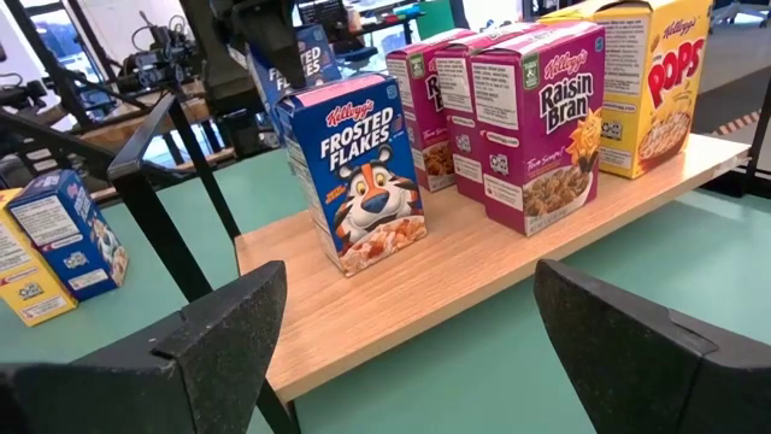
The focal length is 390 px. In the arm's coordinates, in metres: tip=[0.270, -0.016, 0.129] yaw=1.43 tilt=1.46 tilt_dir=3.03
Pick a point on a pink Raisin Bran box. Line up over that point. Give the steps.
Pink Raisin Bran box: pixel (539, 72)
Where the gripper would land: below the image
Gap right in the image: about 0.083 m
Gap up in the image: about 0.143 m
Image right, in the arm's axes = (cos(yaw), sin(yaw)) = (cos(1.43), sin(1.43)) = (0.140, 0.990)
Image up, in the arm's axes = (-sin(yaw), cos(yaw)) = (-0.990, 0.140)
Move = gap right * image right + gap up * image up = 0.083 * (0.140, 0.990) + 0.143 * (-0.990, 0.140) = (-0.130, 0.102) m
Goal = tip + move = (0.270, -0.016) + (-0.130, 0.102) = (0.140, 0.086) m
Length of the move = sqrt((-0.130)^2 + 0.102^2) = 0.165 m
Lined up before moving (within 0.02 m)? 0.165 >= 0.02, so no
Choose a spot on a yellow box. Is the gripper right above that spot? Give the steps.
Yellow box: pixel (657, 29)
Where the gripper would land: below the image
Gap right in the image: about 0.170 m
Gap up in the image: about 0.183 m
Image right, in the arm's axes = (cos(yaw), sin(yaw)) = (cos(1.43), sin(1.43)) = (0.140, 0.990)
Image up, in the arm's axes = (-sin(yaw), cos(yaw)) = (-0.990, 0.140)
Move = gap right * image right + gap up * image up = 0.170 * (0.140, 0.990) + 0.183 * (-0.990, 0.140) = (-0.157, 0.194) m
Goal = tip + move = (0.270, -0.016) + (-0.157, 0.194) = (0.113, 0.178) m
Length of the move = sqrt((-0.157)^2 + 0.194^2) = 0.250 m
Lined up (within 0.02 m)? 0.250 >= 0.02, so no
